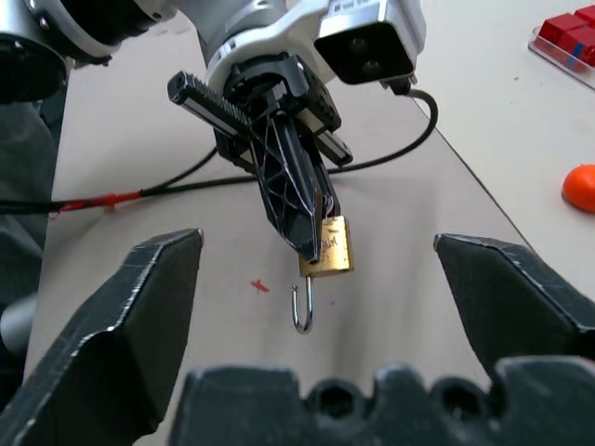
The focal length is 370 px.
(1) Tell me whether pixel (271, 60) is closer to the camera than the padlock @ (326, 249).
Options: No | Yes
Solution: No
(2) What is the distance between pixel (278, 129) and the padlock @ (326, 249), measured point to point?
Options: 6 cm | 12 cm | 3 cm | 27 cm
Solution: 6 cm
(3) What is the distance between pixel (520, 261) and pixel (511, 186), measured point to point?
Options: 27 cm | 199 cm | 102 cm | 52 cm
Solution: 27 cm
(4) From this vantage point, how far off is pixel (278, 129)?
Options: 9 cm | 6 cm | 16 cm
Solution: 16 cm
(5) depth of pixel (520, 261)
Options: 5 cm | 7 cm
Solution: 7 cm
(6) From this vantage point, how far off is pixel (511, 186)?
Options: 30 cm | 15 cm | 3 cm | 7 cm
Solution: 30 cm
